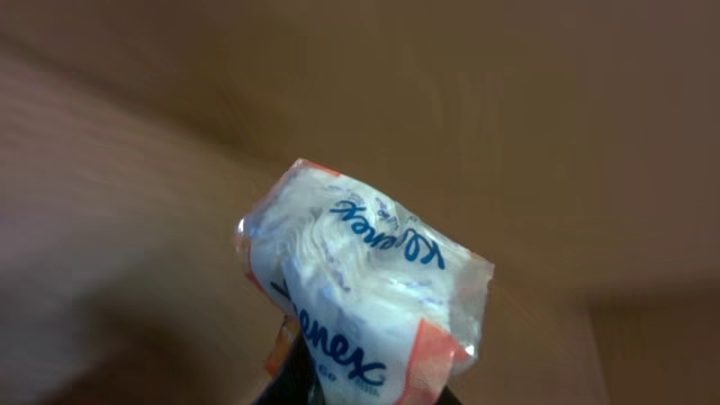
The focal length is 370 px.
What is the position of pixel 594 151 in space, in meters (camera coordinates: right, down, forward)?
(0.161, -0.034, 0.245)

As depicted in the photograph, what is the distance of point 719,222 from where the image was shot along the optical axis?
0.298 m

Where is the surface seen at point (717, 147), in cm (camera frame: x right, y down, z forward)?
(23.3, -3.4, 23.4)

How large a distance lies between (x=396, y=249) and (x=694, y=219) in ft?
1.150

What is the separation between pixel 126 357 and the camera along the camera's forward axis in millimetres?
173

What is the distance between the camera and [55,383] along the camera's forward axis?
6.05 inches

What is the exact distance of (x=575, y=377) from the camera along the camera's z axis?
48.7cm

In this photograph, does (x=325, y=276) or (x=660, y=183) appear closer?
(x=325, y=276)

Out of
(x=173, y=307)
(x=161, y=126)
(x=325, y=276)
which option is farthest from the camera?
(x=161, y=126)

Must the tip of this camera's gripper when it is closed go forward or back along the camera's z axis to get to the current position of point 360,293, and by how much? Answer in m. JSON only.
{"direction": "back", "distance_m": 0.026}

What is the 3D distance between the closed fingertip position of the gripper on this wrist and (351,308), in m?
0.032

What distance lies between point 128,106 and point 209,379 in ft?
0.549

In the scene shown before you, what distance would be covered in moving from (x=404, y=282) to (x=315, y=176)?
0.033m

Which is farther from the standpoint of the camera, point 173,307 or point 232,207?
point 232,207

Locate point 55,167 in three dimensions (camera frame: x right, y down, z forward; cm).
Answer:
(-15.3, -1.7, 18.4)

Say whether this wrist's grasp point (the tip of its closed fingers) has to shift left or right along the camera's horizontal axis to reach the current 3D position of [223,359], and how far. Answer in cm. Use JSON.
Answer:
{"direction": "left", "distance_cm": 7.4}

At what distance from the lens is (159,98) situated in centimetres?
23.2

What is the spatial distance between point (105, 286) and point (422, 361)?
0.587 ft

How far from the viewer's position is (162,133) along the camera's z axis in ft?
0.754

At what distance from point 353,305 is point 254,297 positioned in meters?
0.178

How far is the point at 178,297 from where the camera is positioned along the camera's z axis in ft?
0.652

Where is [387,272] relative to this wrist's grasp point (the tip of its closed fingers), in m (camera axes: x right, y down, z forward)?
(0.007, -0.020, -0.020)

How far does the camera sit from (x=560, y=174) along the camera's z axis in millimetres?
268

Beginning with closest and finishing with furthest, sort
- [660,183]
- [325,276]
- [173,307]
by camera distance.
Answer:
[325,276]
[173,307]
[660,183]

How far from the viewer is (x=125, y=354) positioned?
17.3 centimetres

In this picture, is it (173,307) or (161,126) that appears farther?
(161,126)
